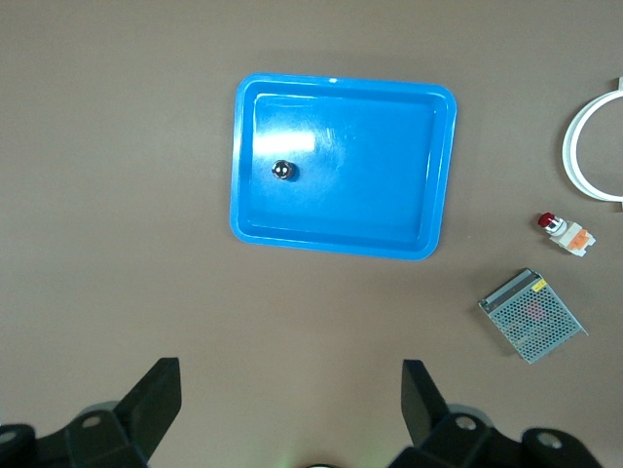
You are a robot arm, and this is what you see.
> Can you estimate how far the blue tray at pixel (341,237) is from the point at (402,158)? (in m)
about 0.159 m
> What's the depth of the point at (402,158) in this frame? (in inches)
about 23.5 in
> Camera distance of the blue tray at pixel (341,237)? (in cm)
about 61.9 cm
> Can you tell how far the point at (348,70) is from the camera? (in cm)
about 58.3 cm
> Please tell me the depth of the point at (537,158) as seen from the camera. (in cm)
about 58.0 cm
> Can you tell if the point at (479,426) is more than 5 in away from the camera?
no
